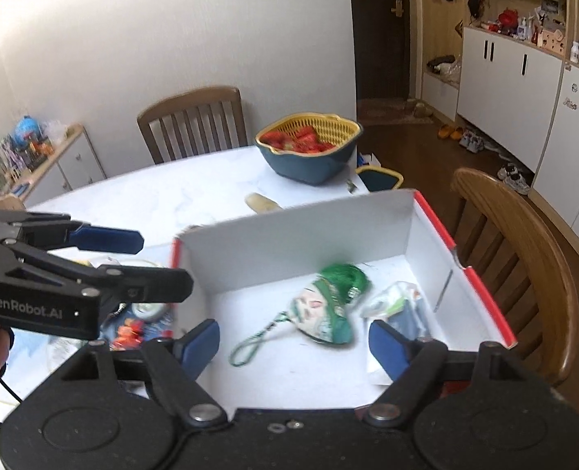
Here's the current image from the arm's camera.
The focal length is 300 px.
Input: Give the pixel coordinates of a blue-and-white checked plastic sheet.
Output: I'd need a view that shows the blue-and-white checked plastic sheet, and this one doesn't.
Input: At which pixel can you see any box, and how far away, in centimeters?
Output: column 311, row 236, 35.6cm
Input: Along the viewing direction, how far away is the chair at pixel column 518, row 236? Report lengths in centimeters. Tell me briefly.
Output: 41.4cm or so.
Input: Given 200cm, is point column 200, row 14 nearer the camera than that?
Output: Yes.
